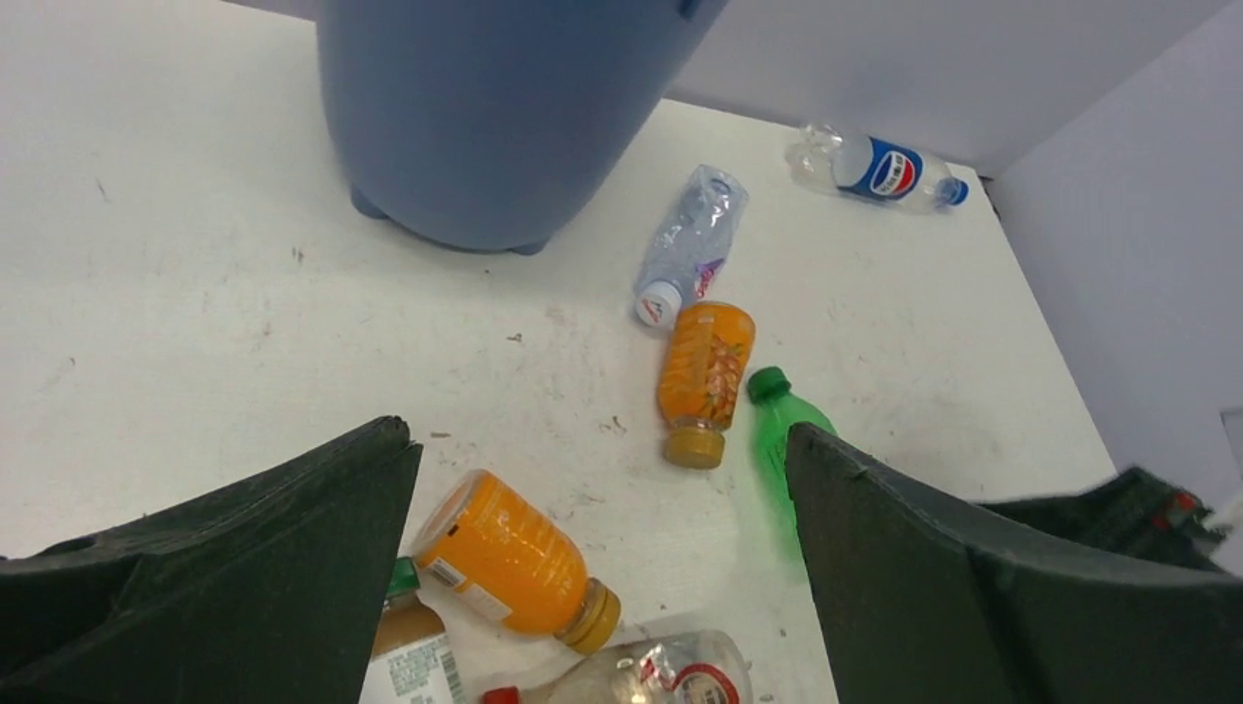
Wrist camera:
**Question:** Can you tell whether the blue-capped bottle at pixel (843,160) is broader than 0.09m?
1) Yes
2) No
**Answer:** 2

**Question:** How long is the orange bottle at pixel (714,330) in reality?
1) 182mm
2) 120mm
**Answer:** 2

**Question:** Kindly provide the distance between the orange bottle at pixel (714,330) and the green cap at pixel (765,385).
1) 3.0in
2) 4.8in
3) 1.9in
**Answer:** 1

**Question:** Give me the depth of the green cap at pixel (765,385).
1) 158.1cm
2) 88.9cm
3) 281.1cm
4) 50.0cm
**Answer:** 4

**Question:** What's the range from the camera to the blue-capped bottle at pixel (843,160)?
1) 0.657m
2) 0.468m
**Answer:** 1

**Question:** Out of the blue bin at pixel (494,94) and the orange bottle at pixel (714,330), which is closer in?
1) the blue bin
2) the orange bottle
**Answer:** 1

